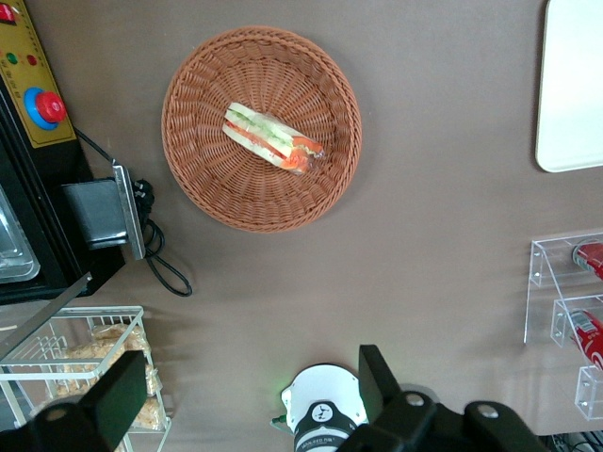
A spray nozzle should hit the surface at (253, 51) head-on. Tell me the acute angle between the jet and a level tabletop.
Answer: 40 deg
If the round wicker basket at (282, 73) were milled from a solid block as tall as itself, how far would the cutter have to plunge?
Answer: 43 millimeters
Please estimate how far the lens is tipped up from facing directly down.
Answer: 21 deg
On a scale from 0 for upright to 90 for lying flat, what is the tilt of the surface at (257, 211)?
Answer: 41 deg
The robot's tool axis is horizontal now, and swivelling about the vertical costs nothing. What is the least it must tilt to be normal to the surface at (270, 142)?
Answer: 48 deg
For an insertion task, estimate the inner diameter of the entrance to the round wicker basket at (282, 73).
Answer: 276 millimeters
